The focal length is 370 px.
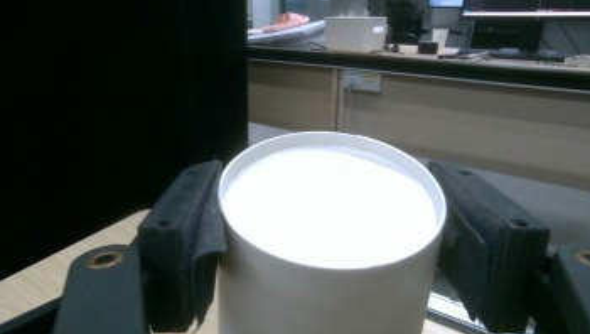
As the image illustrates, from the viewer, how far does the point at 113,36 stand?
1.27m

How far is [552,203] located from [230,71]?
1.63 m

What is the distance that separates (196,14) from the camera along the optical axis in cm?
130.7

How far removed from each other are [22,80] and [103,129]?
11.53 inches

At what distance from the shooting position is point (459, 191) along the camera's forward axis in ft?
0.28

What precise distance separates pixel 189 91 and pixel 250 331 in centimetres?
139.3

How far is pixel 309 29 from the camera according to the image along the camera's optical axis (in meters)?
1.73

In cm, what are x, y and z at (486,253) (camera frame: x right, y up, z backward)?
(3.8, -1.7, -7.3)

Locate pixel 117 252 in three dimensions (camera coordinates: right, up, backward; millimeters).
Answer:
(-32, -16, -66)

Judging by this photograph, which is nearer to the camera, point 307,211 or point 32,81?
point 307,211

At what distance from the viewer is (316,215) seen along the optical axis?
0.271 feet

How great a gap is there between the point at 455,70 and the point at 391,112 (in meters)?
0.65

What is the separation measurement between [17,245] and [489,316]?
144.4cm

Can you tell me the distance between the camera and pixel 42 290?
414 millimetres

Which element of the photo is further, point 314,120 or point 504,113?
point 314,120

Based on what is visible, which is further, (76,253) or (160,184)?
(160,184)

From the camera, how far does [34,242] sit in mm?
1197

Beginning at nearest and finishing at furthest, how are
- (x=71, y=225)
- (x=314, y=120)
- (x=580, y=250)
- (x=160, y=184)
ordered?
(x=580, y=250), (x=71, y=225), (x=160, y=184), (x=314, y=120)

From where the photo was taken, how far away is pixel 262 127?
2135 millimetres

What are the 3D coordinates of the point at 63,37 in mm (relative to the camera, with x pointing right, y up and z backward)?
(-737, 411, -1141)

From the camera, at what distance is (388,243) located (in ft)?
0.25

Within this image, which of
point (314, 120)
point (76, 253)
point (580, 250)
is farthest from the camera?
point (314, 120)

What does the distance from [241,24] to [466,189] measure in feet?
4.42
